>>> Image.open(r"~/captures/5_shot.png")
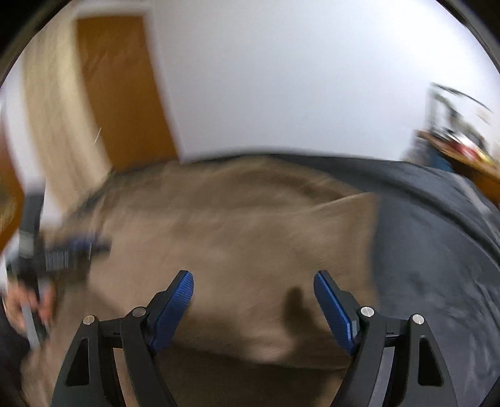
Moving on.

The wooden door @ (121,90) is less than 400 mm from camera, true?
no
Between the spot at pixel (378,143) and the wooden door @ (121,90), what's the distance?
around 2133 mm
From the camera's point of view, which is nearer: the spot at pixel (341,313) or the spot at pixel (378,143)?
the spot at pixel (341,313)
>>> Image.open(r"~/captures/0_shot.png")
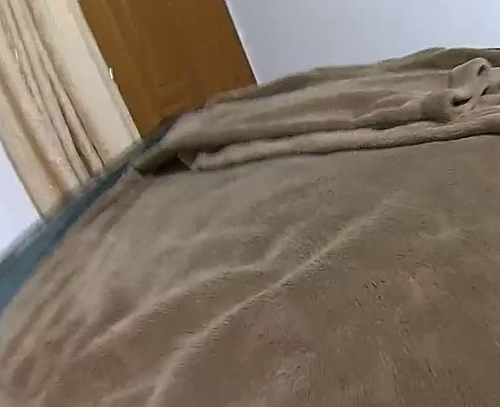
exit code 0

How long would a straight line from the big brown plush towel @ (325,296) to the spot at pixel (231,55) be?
around 2058 mm
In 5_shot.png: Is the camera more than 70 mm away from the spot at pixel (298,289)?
yes
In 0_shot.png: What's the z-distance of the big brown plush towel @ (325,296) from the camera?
around 179 mm
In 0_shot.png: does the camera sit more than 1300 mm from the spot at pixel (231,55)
yes
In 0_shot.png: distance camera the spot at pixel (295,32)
around 1976 mm
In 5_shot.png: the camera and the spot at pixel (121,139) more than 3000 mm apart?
no
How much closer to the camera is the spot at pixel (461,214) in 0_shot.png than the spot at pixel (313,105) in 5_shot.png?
1097 mm
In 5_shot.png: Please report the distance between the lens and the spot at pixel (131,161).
around 1280 mm
